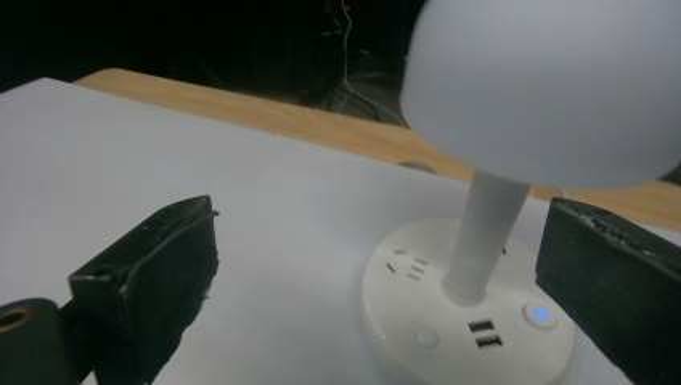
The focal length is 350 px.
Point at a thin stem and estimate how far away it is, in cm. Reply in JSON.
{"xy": [485, 233], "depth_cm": 15.4}
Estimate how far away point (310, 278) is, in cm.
24.1
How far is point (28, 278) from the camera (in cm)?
24.6
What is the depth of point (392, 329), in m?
0.183
